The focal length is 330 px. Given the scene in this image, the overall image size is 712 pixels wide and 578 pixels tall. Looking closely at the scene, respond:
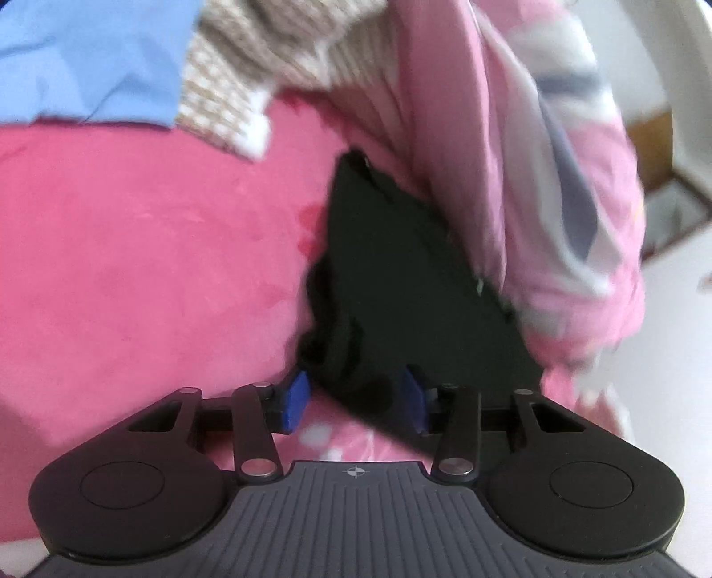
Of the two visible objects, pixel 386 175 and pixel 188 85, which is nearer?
pixel 188 85

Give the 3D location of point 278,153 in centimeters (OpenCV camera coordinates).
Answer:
(-5.2, -9.1, 20.4)

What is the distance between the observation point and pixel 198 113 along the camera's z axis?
0.145 metres

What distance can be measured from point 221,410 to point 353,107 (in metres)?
0.338

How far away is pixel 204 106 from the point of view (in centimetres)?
14.8

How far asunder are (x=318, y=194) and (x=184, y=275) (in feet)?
0.411

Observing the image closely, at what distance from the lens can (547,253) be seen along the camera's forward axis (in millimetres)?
404

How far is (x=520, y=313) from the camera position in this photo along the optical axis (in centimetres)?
49.3

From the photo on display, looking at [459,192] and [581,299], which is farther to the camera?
[581,299]

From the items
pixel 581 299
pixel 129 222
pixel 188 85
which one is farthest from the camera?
pixel 581 299

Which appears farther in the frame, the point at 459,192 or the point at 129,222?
the point at 459,192

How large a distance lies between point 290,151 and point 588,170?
14.55 inches

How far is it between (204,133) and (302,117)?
127 millimetres

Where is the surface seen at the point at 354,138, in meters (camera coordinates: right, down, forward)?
(-0.003, -0.155, 0.316)

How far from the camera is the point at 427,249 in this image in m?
0.284

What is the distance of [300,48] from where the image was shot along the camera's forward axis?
188 mm

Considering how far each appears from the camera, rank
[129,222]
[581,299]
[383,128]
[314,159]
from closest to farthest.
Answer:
[129,222]
[314,159]
[383,128]
[581,299]

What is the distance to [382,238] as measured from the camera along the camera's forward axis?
0.236 m

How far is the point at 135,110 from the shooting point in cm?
11.3

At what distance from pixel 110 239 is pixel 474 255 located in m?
0.404

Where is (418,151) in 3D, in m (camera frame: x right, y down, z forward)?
(0.071, -0.159, 0.357)

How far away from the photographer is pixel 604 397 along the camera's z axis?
0.511 m
